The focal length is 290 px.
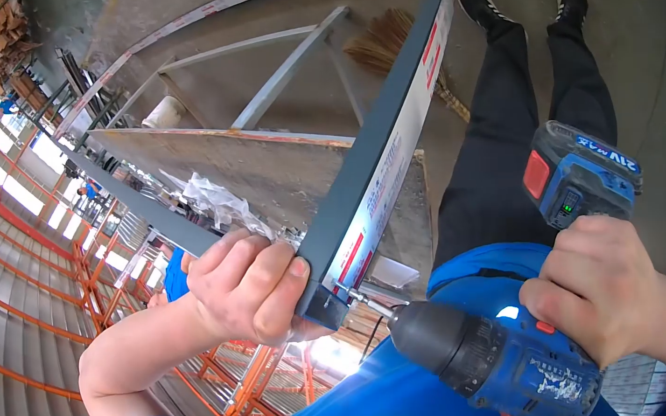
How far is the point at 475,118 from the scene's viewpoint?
0.60 metres

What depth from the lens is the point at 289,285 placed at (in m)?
0.17

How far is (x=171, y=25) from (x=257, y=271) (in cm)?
198.4

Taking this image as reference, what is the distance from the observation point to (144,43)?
5.516 feet

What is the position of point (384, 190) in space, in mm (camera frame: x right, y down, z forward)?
(43, -14, 239)

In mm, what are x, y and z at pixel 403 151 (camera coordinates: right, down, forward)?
(68, -54, 265)

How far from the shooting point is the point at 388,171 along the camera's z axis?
0.786 ft

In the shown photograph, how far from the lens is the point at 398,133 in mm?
242

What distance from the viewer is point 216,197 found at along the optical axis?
1099mm

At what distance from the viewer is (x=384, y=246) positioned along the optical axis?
83.2cm

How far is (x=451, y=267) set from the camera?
439mm

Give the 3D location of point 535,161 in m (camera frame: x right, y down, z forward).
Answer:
(0.172, -0.036, 0.195)

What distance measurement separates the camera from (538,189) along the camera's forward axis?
0.20 metres
